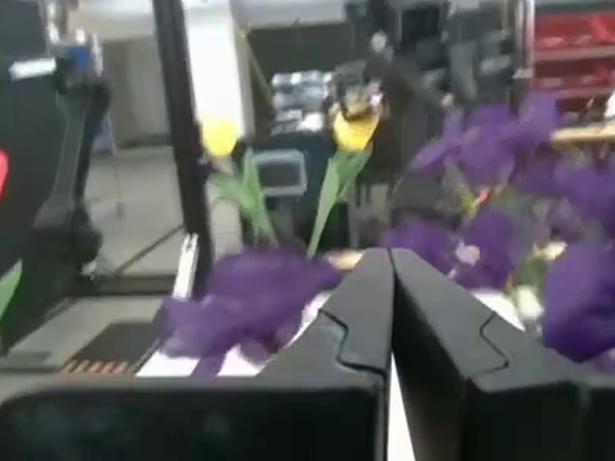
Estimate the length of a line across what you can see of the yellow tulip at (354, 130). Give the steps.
Actual size: about 4.4 cm
Edges: (334, 133), (375, 128)
Size in the image = sqrt((375 - 334)^2 + (133 - 128)^2) = 41 px
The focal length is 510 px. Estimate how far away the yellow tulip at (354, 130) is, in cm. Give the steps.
Depth = focal length * actual size / size in the image = 510 * 4.4 / 41 = 54.7 cm
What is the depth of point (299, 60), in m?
4.790
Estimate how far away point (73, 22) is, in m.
4.631
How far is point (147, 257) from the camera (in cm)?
365.3
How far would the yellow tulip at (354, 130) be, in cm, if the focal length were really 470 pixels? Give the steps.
Depth = focal length * actual size / size in the image = 470 * 4.4 / 41 = 50.4 cm
